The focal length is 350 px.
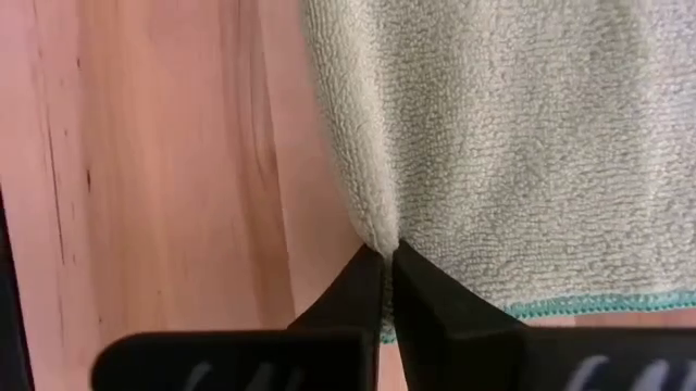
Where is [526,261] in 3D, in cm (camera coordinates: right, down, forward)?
(5.1, 1.9, 10.3)

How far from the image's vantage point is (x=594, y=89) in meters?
0.099

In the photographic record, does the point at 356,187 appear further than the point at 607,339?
Yes

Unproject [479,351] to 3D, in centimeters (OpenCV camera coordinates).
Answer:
(1.6, 2.0, 4.5)

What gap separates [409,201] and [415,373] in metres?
0.046

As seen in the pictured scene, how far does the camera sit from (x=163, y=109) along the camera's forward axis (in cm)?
9.8

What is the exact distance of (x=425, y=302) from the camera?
6.7 cm

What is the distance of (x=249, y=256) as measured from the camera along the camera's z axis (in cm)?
10.3

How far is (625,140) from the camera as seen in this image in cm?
10.0

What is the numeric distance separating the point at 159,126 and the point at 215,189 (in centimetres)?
2.3

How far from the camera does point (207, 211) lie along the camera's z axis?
102 millimetres

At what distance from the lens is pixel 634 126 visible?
0.099 meters

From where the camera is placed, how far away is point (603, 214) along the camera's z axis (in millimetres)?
102

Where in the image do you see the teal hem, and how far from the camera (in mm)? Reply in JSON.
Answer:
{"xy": [609, 304], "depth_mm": 102}

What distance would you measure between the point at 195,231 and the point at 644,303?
13.2cm

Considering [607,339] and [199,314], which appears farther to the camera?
[199,314]

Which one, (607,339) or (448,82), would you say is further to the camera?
(448,82)

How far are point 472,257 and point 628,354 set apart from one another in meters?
0.069
